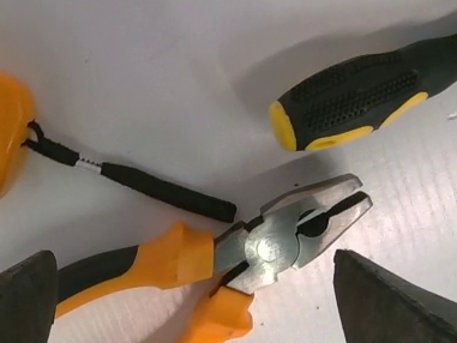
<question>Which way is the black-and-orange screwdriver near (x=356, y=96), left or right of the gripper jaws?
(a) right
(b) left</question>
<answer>(a) right</answer>
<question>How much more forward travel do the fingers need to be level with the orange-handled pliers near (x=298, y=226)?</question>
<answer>17 mm</answer>
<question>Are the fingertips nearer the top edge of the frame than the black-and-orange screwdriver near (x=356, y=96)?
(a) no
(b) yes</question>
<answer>(a) no</answer>
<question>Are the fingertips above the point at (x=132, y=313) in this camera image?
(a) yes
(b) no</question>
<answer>(a) yes</answer>
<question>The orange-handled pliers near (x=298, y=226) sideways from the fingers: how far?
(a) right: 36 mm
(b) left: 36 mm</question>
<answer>(a) right: 36 mm</answer>
